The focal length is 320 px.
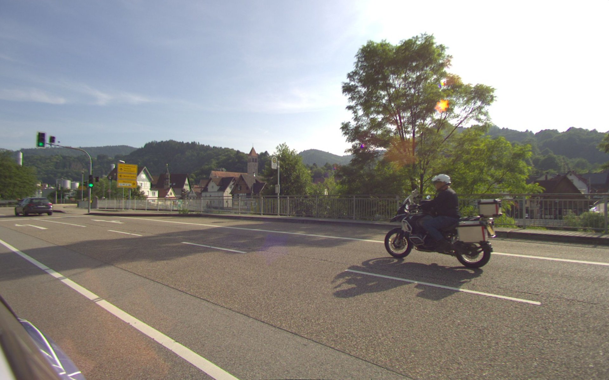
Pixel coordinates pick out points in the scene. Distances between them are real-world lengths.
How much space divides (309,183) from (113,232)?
587 inches

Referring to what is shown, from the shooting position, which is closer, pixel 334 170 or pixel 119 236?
pixel 119 236

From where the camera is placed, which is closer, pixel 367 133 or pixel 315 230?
pixel 315 230

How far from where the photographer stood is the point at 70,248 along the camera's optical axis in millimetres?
9083

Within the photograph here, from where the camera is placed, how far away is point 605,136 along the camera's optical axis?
631 inches

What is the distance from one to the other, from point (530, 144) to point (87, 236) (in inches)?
750

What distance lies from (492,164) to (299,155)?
50.5 ft

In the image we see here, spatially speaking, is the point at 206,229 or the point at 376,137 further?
the point at 376,137

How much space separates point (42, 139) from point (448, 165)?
31.1 metres

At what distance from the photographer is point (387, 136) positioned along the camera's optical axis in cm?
1812

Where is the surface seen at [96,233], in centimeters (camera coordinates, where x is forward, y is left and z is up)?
(1284, 824, -174)

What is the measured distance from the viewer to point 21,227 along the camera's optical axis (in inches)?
618

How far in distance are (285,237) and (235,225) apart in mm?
5166

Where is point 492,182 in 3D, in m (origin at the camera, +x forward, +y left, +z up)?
(14.29, -8.71, 0.30)

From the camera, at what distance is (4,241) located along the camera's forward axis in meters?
10.8

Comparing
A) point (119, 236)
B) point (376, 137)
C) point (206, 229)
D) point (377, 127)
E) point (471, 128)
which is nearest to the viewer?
point (119, 236)

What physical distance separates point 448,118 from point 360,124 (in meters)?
6.25

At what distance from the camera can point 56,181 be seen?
57484 mm

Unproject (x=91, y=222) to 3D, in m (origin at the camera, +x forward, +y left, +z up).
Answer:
(17.81, 11.69, -1.86)

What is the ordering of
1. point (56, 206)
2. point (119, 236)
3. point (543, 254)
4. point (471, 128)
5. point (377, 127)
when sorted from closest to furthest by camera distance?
point (543, 254) < point (119, 236) < point (471, 128) < point (377, 127) < point (56, 206)

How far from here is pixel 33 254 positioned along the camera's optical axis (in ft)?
26.8

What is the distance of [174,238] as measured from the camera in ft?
35.1

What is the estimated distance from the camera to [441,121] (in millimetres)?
20989
